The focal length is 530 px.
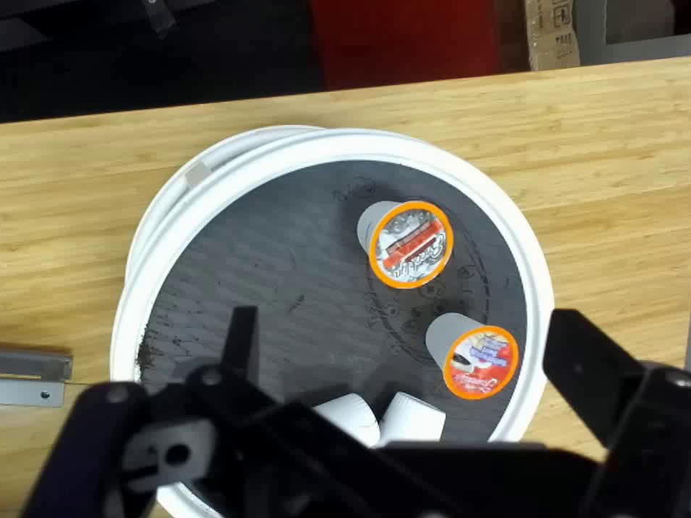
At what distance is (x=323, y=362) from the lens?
0.35 meters

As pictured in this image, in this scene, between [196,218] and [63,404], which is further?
[63,404]

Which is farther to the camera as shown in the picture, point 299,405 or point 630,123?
point 630,123

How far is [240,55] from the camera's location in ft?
3.95

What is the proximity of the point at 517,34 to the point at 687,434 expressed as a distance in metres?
1.25

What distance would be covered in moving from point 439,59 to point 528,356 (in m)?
0.86

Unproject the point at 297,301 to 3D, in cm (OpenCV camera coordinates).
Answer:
(-3.1, 2.7, 33.7)

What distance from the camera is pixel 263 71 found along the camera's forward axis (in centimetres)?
122.5

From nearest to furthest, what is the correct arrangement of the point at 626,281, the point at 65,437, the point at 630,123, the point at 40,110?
1. the point at 65,437
2. the point at 630,123
3. the point at 626,281
4. the point at 40,110

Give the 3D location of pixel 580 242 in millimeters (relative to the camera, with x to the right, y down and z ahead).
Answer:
(228, -16, 536)

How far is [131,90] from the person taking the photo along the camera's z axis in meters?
1.15

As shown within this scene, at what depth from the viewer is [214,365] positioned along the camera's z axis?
0.12 m

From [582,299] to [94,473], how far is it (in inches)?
21.55

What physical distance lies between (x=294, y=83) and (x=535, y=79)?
2.841 feet

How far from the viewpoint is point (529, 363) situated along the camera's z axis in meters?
0.37

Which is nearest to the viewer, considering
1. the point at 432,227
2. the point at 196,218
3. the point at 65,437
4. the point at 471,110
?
the point at 65,437

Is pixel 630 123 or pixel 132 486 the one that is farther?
pixel 630 123

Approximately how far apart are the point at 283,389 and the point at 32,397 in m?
0.21

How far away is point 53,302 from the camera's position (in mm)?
429

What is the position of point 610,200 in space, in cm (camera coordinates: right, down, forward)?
(25.5, -5.7, 53.4)

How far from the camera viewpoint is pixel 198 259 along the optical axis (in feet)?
1.01

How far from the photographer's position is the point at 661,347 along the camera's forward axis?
0.60 m

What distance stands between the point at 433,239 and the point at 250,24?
1.05 meters
